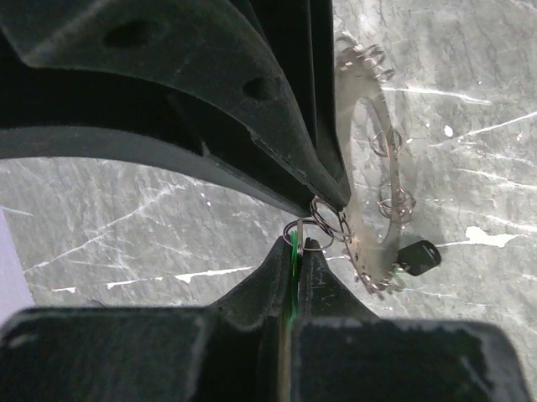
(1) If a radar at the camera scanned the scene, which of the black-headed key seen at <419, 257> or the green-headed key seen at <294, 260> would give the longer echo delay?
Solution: the black-headed key
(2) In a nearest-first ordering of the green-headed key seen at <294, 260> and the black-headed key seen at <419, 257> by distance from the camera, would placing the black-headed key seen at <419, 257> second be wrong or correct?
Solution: correct
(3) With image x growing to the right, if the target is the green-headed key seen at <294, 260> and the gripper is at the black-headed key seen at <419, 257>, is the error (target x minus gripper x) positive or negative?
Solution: negative
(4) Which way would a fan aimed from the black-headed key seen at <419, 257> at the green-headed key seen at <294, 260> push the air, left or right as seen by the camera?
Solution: left
